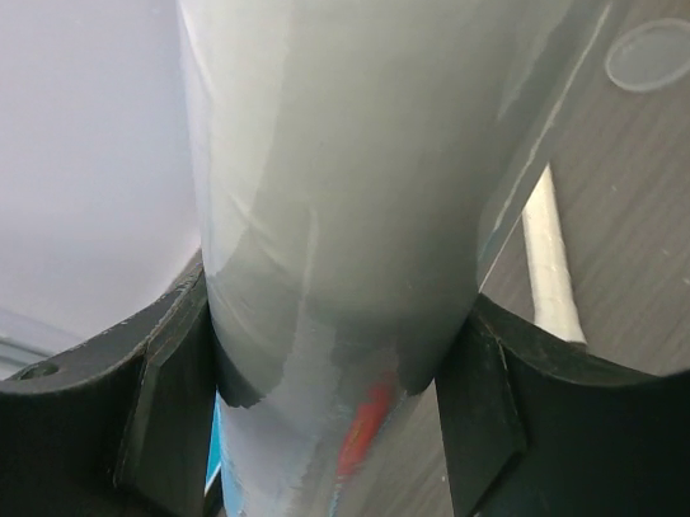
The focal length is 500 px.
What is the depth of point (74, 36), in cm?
58.0
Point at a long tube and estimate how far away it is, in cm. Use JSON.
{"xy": [390, 62], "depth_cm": 5.8}
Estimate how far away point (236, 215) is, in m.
0.078
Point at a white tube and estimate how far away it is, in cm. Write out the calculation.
Position in the image: (557, 313)
Edges: (528, 262), (564, 255)
Apparent span = √((564 - 528)² + (262 - 255)²) = 37 px
Actual span ≈ 2.5 cm
Depth = focal length · actual span / apparent span = 500 · 2.5 / 37 = 33.8 cm
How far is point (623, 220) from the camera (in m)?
0.345
